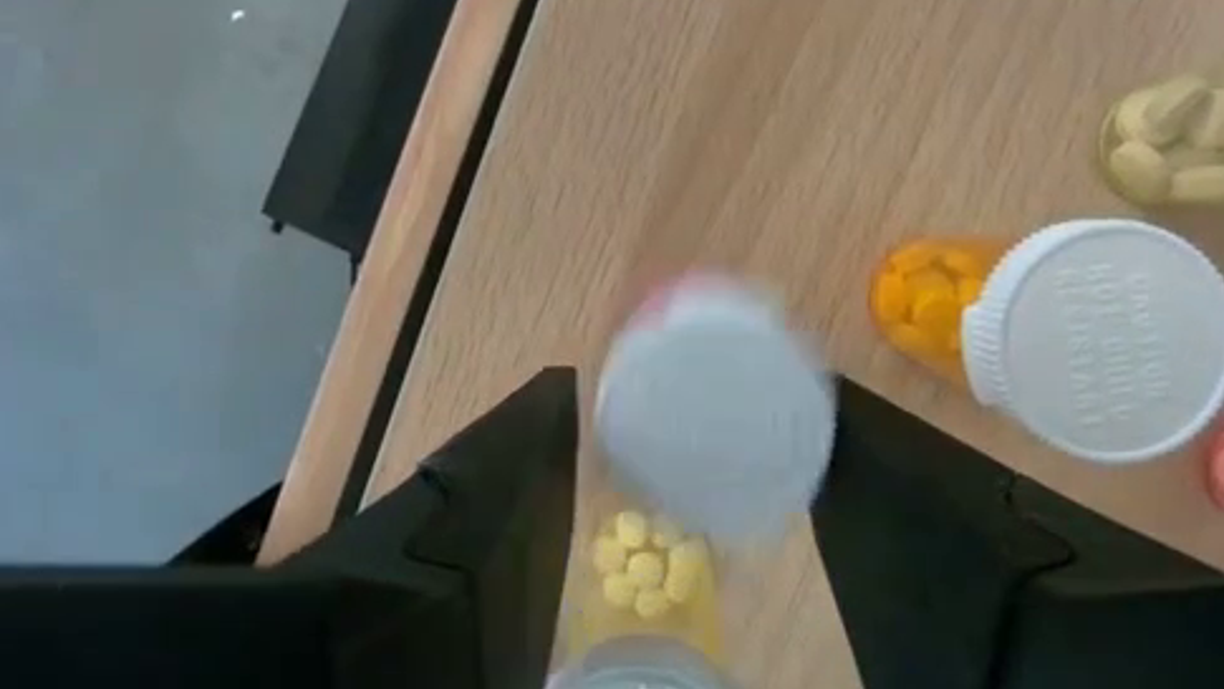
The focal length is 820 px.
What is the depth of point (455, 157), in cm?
15.1
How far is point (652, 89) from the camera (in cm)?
14.8
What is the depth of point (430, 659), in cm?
4.7
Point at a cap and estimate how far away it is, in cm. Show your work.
Pixel: (1104, 324)
Edges: (995, 270), (1221, 403)
Apparent size = sqrt((1221 - 995)^2 + (403 - 270)^2) = 262 px
Physical size ≈ 2.7 cm
Distance = focal length * physical size / apparent size = 820 * 2.7 / 262 = 8.5 cm
